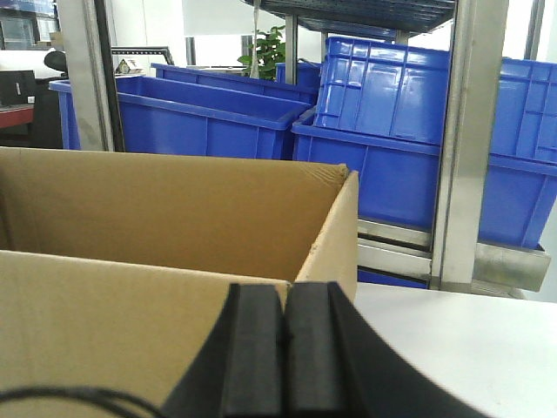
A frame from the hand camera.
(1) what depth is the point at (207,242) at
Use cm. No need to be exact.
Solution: I'd say 53cm.
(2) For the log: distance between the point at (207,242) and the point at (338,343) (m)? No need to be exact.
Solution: approx 0.46m
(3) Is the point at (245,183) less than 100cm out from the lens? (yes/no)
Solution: Yes
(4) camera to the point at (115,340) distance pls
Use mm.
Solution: Somewhere near 257mm.
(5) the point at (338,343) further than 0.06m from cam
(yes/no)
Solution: Yes
